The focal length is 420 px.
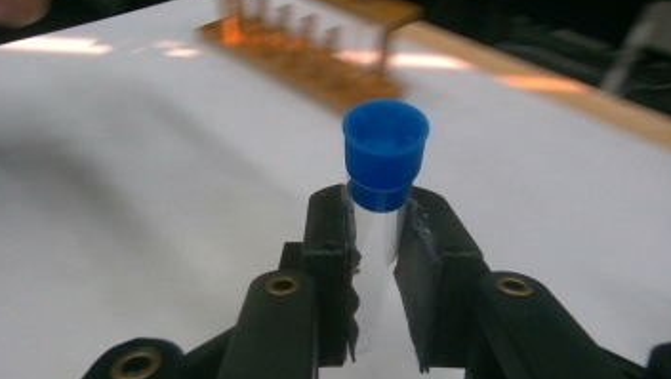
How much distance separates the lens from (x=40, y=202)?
28.8 cm

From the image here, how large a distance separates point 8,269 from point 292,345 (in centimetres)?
27.5

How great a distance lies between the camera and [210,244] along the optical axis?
0.268 metres

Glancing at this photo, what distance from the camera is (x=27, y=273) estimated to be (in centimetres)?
24.6

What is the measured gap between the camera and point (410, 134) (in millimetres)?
67

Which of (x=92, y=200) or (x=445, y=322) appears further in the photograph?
(x=92, y=200)

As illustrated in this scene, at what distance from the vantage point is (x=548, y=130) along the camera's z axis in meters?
0.377

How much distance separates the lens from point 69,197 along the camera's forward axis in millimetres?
293

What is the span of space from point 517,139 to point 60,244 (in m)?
0.361

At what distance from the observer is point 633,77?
1.734 m

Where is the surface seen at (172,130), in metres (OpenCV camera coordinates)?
(-0.139, -0.050, 0.352)

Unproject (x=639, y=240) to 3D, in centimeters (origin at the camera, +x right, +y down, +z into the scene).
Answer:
(21.2, 3.6, 28.7)

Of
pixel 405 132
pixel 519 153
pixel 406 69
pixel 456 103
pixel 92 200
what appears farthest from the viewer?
pixel 406 69

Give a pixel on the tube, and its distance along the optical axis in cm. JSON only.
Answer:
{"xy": [378, 229], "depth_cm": 8.1}

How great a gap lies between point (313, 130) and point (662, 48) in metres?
1.588

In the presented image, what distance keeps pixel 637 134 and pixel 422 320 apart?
446mm

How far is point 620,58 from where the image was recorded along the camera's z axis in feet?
4.786

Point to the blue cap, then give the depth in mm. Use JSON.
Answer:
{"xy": [384, 151], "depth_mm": 64}

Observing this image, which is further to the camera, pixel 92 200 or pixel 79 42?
pixel 79 42
